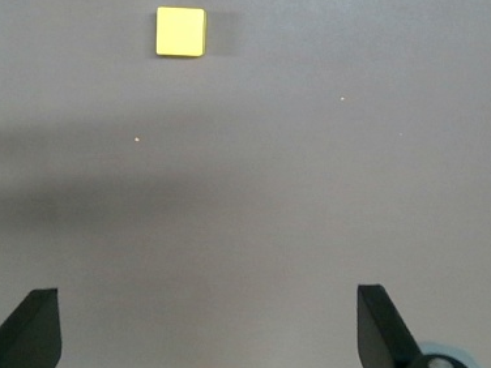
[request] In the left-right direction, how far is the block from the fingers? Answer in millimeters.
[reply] left: 50 millimeters
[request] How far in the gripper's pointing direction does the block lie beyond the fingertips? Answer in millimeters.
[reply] about 378 millimeters
